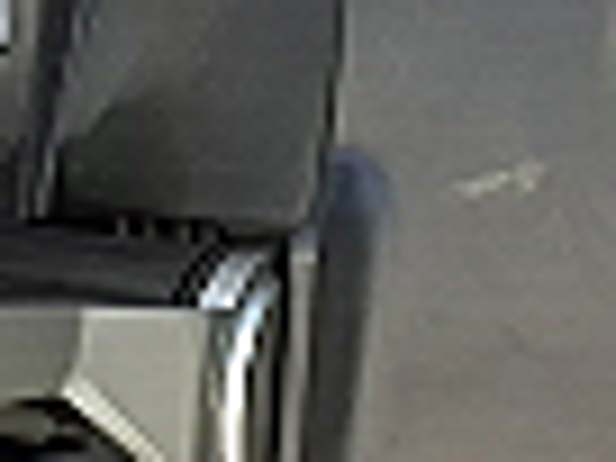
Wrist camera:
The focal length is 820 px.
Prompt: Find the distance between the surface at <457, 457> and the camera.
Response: Around 37.9 centimetres.

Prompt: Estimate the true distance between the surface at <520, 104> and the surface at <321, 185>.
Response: Around 10.1 centimetres.

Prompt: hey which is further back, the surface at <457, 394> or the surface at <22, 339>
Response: The surface at <457, 394>.

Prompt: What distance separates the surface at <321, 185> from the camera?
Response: Around 40.8 centimetres.

